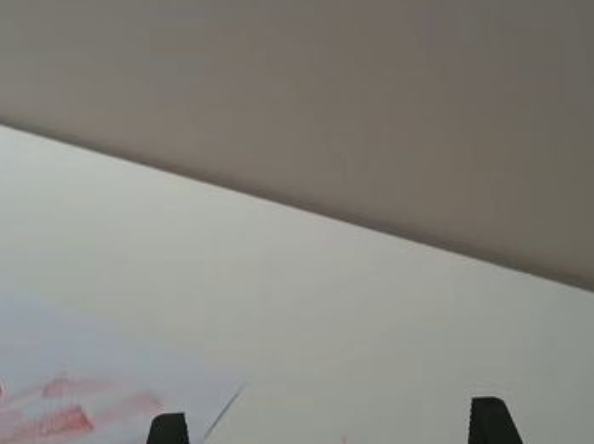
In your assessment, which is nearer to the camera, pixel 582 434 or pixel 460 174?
pixel 582 434

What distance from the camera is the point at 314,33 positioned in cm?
39.2

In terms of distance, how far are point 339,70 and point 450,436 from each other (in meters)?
0.214

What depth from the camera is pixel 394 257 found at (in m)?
0.414

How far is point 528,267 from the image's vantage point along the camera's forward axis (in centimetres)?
40.8

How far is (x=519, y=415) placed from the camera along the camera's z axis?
0.316m

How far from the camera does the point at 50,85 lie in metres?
0.505

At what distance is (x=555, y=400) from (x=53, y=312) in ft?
0.868

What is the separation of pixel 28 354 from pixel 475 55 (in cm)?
27.7

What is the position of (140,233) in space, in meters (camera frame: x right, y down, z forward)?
(-0.099, 0.008, 0.428)

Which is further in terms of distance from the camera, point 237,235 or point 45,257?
point 237,235

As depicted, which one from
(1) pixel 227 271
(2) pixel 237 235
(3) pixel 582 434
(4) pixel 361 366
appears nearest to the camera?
(3) pixel 582 434

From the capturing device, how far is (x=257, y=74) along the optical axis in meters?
0.423

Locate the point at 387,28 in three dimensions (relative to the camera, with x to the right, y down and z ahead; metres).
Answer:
(0.050, -0.106, 0.372)

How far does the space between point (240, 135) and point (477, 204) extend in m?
0.161

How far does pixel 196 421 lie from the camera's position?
1.005 feet

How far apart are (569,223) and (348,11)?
0.174 metres

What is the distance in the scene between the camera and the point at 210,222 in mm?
443

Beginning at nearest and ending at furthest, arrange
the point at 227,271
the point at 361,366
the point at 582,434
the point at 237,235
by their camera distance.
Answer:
1. the point at 582,434
2. the point at 361,366
3. the point at 227,271
4. the point at 237,235

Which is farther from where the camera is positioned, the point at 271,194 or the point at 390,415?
the point at 271,194

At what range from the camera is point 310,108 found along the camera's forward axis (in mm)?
418

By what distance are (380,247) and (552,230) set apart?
10.3cm

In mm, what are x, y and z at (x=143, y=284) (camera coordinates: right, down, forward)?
(-88, 36, 386)
